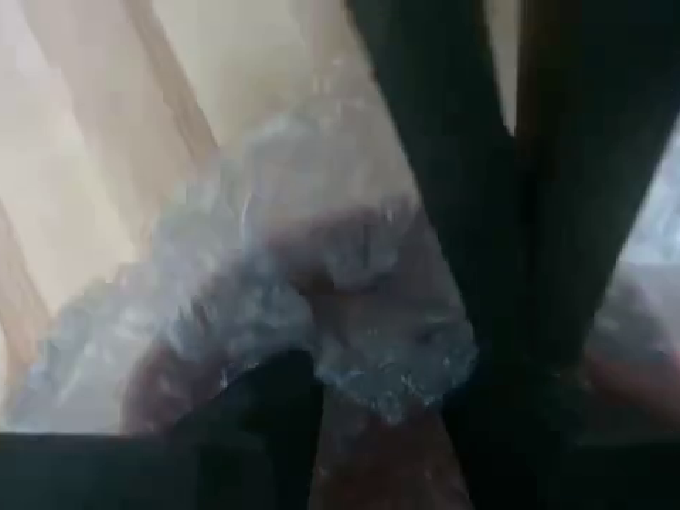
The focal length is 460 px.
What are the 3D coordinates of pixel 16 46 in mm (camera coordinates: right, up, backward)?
(-106, 68, -147)

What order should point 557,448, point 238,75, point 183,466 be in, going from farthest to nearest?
point 238,75
point 557,448
point 183,466

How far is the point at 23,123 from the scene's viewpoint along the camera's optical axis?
0.487ft

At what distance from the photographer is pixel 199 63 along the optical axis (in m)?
0.14

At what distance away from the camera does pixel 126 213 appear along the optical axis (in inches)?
5.80

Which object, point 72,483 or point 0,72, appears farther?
point 0,72

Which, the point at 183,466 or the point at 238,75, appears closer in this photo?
the point at 183,466

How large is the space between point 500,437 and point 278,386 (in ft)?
0.12

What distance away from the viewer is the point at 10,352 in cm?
15.3

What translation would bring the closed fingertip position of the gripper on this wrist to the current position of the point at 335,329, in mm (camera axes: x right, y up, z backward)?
(-10, 4, 15)

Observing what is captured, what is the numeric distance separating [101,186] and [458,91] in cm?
12.6

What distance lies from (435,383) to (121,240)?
0.11 meters

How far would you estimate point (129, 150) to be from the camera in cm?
14.6

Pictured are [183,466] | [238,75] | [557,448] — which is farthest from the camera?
[238,75]

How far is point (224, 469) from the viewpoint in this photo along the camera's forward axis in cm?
3.9

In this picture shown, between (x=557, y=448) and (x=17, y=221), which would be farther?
(x=17, y=221)

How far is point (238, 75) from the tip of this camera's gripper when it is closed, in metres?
0.09

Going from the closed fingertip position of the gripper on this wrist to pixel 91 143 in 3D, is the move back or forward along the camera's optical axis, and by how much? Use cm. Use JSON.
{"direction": "forward", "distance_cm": 3.8}

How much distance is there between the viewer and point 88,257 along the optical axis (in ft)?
0.49

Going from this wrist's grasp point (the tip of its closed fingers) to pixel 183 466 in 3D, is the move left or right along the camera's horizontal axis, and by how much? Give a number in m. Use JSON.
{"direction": "left", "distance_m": 0.021}

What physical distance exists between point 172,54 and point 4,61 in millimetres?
57

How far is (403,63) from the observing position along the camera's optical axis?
0.205ft

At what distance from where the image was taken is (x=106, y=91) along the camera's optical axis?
14.5 cm

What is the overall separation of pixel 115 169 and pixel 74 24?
0.05 metres

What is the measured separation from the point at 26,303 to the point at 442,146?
15.0 centimetres

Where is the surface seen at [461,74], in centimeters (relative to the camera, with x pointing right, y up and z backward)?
(1.6, 2.4, -6.2)

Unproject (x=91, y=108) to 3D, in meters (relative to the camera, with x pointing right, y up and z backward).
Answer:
(-0.080, 0.047, -0.146)
